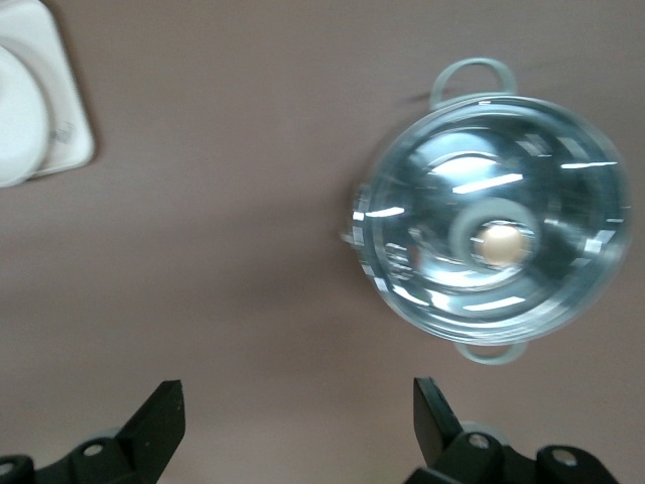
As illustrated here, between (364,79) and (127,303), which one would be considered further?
(127,303)

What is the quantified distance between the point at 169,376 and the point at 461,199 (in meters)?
0.53

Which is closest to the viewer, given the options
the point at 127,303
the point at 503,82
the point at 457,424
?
the point at 457,424

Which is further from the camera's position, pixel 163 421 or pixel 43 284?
pixel 43 284

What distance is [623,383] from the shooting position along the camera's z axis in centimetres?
52.5

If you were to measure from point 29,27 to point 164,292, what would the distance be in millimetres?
406

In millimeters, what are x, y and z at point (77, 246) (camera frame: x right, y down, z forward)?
(-386, 5, 602)

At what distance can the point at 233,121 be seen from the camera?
514 mm

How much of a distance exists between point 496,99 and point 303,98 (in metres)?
0.23

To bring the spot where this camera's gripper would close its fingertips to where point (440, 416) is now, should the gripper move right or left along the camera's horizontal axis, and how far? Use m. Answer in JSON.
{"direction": "right", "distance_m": 0.046}

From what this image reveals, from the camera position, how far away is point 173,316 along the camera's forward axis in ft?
2.00

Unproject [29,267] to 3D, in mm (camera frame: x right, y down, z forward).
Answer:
(-478, 39, 625)

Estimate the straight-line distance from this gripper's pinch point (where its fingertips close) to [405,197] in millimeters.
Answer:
310

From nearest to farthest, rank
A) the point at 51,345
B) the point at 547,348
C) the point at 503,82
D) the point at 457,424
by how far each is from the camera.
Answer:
the point at 457,424, the point at 503,82, the point at 547,348, the point at 51,345

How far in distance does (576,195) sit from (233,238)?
0.42 m

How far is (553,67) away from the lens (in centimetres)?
44.1

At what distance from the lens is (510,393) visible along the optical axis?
555 mm

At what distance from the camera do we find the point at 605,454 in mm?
555

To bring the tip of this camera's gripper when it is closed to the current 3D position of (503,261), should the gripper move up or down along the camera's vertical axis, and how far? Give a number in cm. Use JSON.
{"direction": "up", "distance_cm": 4.4}

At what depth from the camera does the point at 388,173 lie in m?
0.39

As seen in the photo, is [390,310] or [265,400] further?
[265,400]

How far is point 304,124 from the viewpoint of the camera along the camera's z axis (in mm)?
501

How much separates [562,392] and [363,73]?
511 millimetres

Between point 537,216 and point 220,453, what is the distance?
0.62 m

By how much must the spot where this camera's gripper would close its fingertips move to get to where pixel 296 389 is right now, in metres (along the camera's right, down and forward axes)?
(-0.033, 0.169, 0.446)

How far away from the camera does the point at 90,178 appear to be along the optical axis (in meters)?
0.57

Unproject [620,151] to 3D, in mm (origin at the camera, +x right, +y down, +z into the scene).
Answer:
(347, -108, 454)
